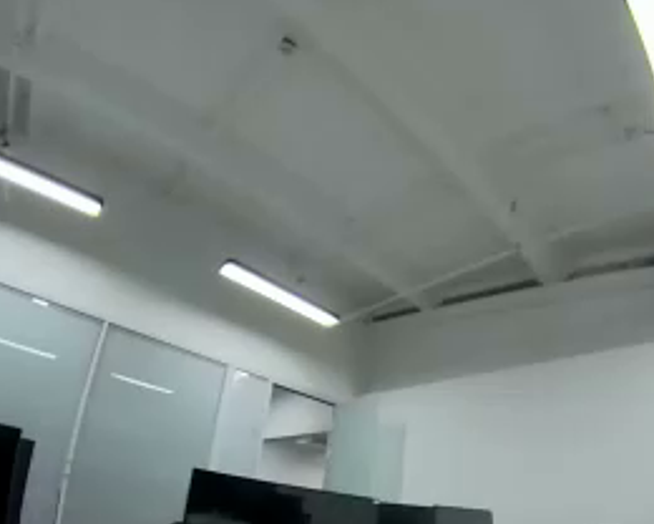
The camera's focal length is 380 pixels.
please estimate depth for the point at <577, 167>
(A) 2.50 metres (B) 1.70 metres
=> A
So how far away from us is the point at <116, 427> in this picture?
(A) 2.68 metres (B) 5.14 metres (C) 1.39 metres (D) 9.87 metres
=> A
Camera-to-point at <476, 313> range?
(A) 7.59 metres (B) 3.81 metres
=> B
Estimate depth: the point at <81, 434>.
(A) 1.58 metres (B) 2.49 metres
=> B
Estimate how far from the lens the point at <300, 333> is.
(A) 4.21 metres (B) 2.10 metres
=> A
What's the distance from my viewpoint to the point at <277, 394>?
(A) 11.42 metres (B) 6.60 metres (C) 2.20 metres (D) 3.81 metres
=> D
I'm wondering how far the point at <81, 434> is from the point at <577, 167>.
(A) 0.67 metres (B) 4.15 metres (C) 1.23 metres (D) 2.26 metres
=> B
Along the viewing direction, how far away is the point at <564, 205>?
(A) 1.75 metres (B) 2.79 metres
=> B
